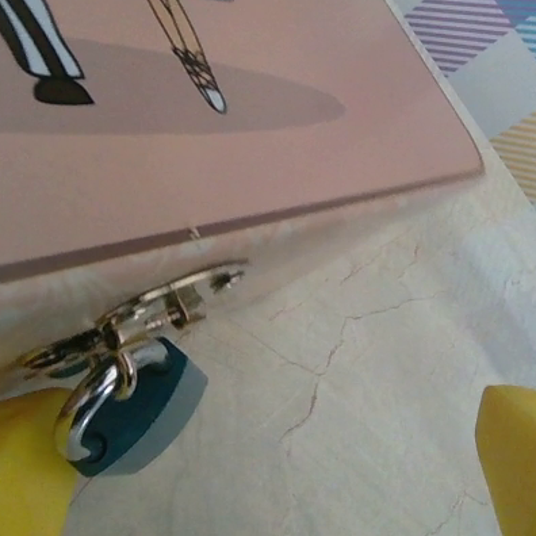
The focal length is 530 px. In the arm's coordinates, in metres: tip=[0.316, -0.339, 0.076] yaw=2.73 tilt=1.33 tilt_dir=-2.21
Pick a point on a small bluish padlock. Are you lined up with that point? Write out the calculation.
Small bluish padlock: pixel (107, 435)
Spot straight below the gripper: (115, 492)
Error right in the image: about -0.028 m
Error up in the image: about -0.009 m (measured in the arm's xy plane; from this camera angle, the point appears above the landing spot)
Image right, in the arm's axes = (cos(yaw), sin(yaw)) = (cos(2.73), sin(2.73)) = (-0.916, 0.400)
Image up, in the arm's axes = (-sin(yaw), cos(yaw)) = (-0.400, -0.916)
Move = error right * image right + error up * image up = -0.028 * (-0.916, 0.400) + (-0.009) * (-0.400, -0.916) = (0.029, -0.003) m
New position = tip + move = (0.316, -0.339) + (0.029, -0.003) = (0.345, -0.342) m
Distance to move = sqrt(0.029^2 + (-0.003)^2) = 0.029 m
Lined up (within 0.02 m)? 0.029 >= 0.02, so no
